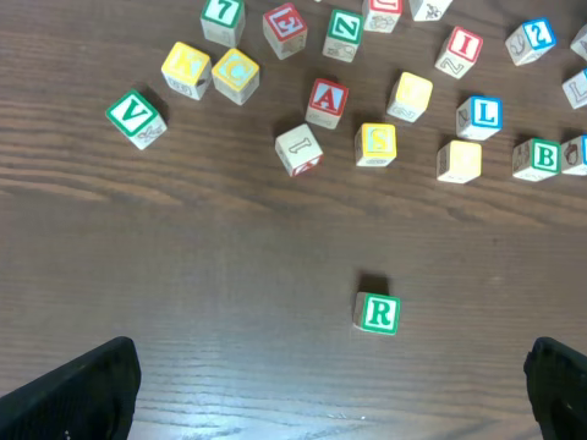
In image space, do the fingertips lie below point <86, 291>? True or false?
True.
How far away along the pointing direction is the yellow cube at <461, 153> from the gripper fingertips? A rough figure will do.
About 27 cm.
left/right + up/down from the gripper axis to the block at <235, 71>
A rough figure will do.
In the gripper's frame, pointing the fingers straight at the block at <235, 71> calls for a shift of 8 cm to the left and 4 cm up.
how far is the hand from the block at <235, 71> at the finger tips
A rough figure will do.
The fingertips are 30 cm from the block at <235, 71>.
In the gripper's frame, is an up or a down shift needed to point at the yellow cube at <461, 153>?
In the gripper frame, pointing straight at the yellow cube at <461, 153> requires the gripper to move down.
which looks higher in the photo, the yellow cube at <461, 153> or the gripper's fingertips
The yellow cube at <461, 153> is higher in the photo.
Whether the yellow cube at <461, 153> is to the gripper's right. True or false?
true
